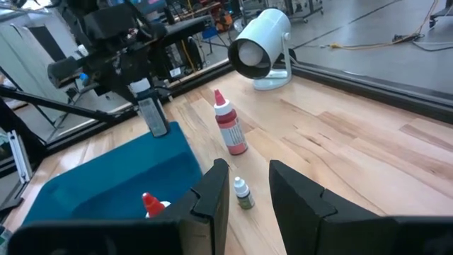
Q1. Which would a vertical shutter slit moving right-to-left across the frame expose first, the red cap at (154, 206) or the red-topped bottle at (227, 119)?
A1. The red-topped bottle.

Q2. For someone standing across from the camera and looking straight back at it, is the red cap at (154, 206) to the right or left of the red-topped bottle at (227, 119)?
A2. Right.

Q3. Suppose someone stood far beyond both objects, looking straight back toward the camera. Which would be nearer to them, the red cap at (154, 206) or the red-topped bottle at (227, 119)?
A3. The red-topped bottle.

